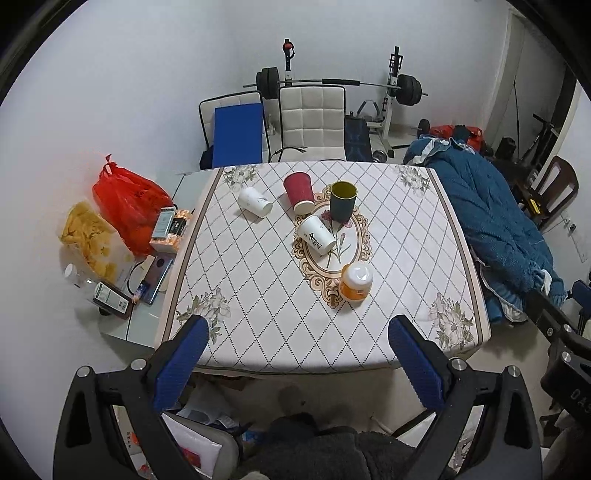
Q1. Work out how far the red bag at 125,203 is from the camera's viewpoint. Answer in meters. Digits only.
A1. 0.539

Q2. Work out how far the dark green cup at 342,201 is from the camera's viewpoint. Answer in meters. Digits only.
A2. 0.578

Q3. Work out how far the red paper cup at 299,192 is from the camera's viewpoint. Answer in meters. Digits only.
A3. 0.642

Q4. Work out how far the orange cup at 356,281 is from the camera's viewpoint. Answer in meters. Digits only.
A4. 0.463

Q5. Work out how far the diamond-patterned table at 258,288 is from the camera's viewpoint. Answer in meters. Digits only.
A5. 0.561

